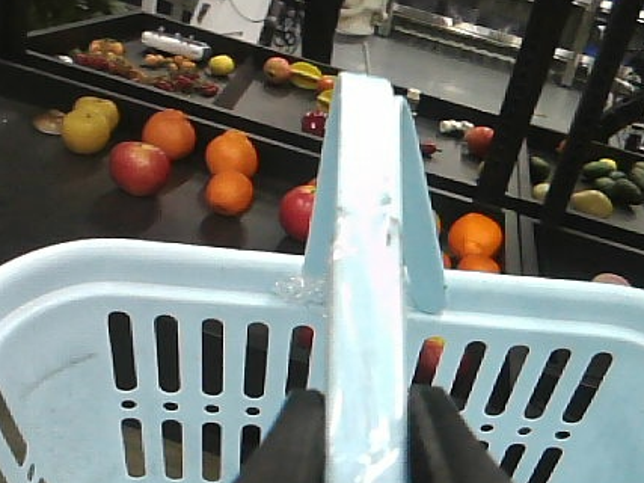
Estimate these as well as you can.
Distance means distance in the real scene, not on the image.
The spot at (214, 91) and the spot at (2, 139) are 65.4 cm apart.
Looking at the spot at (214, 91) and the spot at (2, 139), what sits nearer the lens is the spot at (2, 139).
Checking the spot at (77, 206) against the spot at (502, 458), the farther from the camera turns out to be the spot at (77, 206).
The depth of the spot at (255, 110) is 186.3 cm.
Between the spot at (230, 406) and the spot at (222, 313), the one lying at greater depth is the spot at (230, 406).
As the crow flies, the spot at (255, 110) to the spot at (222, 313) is 163.6 cm.
